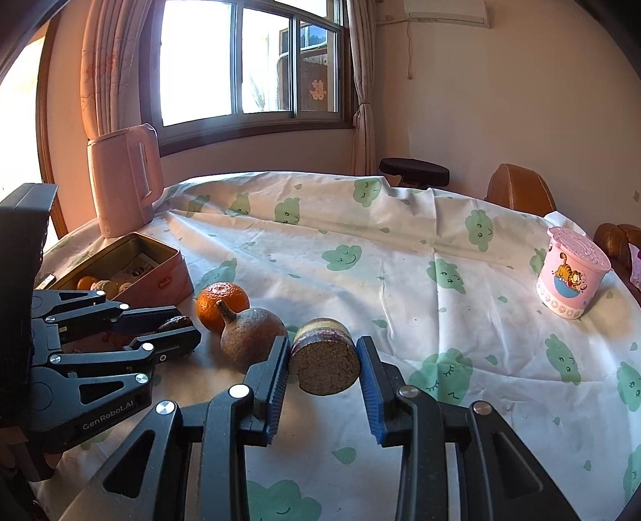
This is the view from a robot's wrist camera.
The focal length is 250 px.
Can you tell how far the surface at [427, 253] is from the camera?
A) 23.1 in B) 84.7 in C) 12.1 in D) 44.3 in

C

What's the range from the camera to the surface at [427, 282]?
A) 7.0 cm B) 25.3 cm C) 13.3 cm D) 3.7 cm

B

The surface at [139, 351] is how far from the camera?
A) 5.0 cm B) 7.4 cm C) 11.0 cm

C

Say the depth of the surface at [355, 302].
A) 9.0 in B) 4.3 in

A

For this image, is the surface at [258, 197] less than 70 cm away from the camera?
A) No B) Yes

B

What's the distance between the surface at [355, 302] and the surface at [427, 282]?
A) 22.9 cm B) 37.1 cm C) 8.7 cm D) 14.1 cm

C

